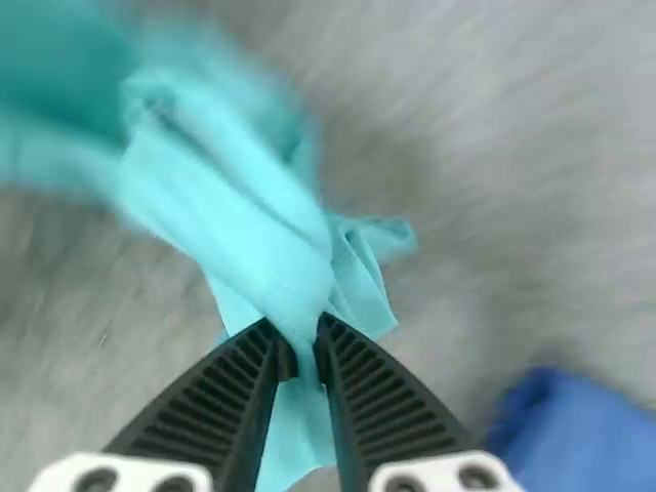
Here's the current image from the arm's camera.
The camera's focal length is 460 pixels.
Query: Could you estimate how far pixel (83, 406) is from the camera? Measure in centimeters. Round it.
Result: about 24cm
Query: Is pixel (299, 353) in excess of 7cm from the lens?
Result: yes
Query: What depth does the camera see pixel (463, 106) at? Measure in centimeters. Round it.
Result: about 25cm
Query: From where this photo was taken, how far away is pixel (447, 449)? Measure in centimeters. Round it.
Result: about 8cm
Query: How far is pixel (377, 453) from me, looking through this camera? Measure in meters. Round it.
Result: about 0.08m
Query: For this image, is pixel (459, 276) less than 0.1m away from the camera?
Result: no
